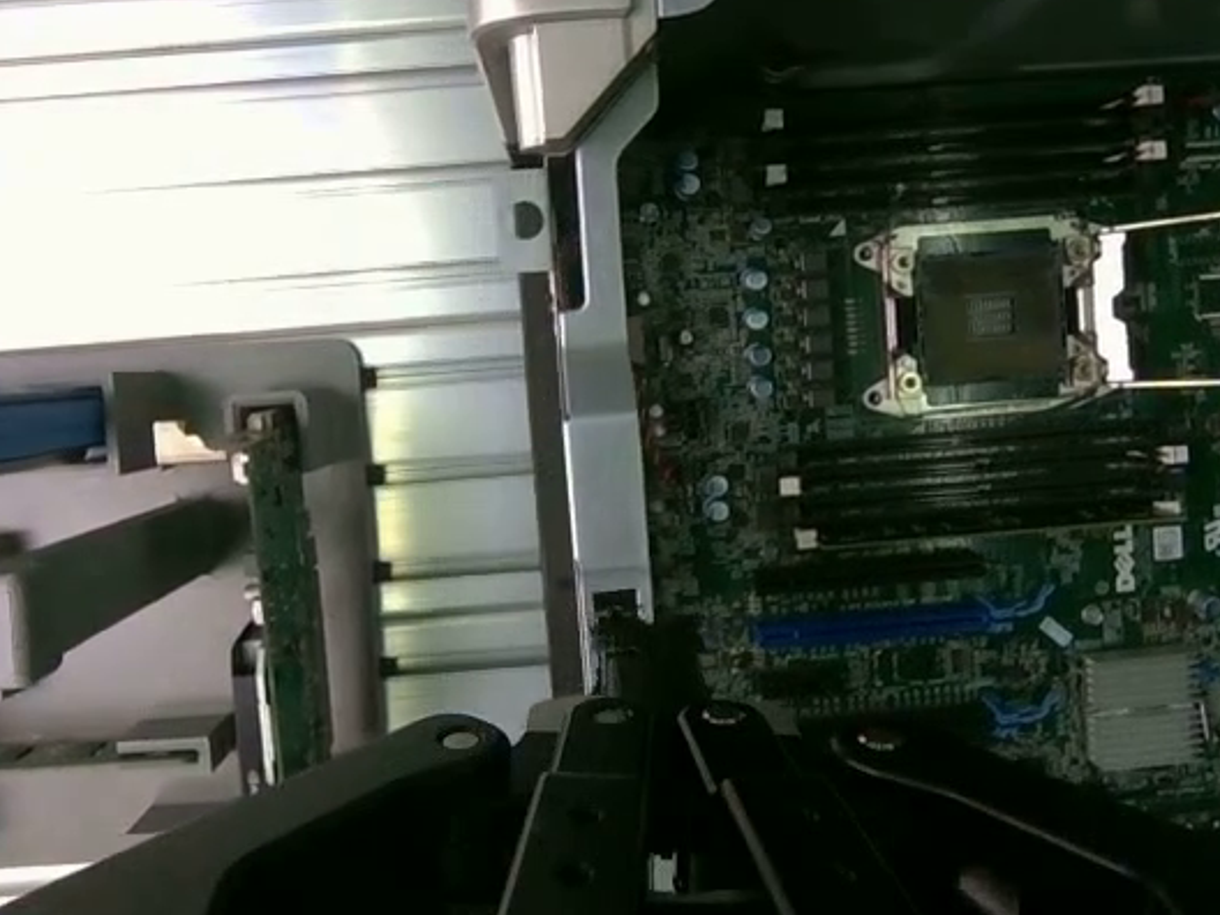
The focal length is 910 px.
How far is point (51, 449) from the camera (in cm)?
29.9
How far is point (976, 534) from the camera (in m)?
0.352
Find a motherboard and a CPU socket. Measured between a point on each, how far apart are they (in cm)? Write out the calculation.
Motherboard: at (980, 347), depth ≈ 35.2 cm
CPU socket: at (985, 301), depth ≈ 35.2 cm
Difference in the image plane ≈ 1.8 cm
Depth difference = 35.2 - 35.2 = 0.0 cm
Distance = √(difference in the image plane² + depth difference²) = √(1.8² + 0.0²) = 1.8 cm
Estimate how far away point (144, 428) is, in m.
0.344
